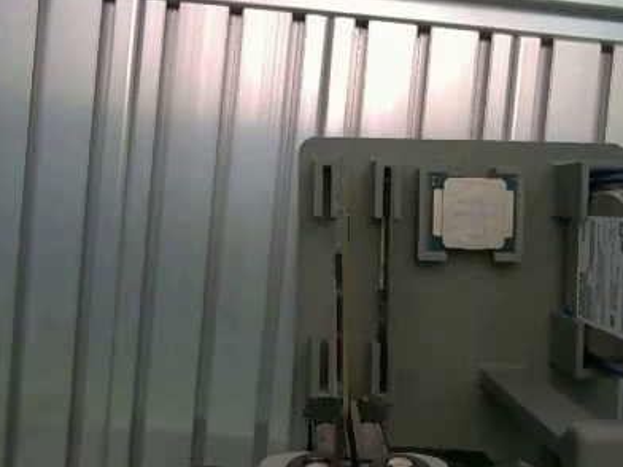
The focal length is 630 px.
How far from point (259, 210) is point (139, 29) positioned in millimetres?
137

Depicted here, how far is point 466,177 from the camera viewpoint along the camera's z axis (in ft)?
1.257

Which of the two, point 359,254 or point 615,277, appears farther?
point 359,254

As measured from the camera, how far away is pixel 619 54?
0.396 meters

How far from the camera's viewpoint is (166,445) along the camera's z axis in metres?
0.401

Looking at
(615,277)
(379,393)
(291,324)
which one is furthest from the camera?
(291,324)

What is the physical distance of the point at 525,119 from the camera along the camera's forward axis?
0.396 m

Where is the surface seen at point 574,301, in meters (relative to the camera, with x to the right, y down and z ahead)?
(0.158, 0.040, 0.373)

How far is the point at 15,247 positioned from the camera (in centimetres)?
39.4

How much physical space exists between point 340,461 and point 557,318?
0.308 meters

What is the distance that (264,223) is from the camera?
396mm

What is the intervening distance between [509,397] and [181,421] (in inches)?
7.94

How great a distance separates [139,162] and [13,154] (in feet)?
0.259

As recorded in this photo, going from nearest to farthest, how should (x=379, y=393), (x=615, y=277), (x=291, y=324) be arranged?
(x=615, y=277) → (x=379, y=393) → (x=291, y=324)

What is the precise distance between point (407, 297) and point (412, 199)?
0.061 m

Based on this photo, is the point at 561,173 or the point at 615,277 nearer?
the point at 615,277

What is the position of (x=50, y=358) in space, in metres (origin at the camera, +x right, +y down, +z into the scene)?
(-0.166, 0.079, 0.397)

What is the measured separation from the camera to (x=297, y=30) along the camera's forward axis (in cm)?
39.6

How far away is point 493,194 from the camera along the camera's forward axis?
37.6 centimetres

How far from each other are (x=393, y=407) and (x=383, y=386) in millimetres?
21

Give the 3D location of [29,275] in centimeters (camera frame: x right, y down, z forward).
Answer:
(-17.8, 2.7, 39.5)

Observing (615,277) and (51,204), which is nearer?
(615,277)

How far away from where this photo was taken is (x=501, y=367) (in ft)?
1.289
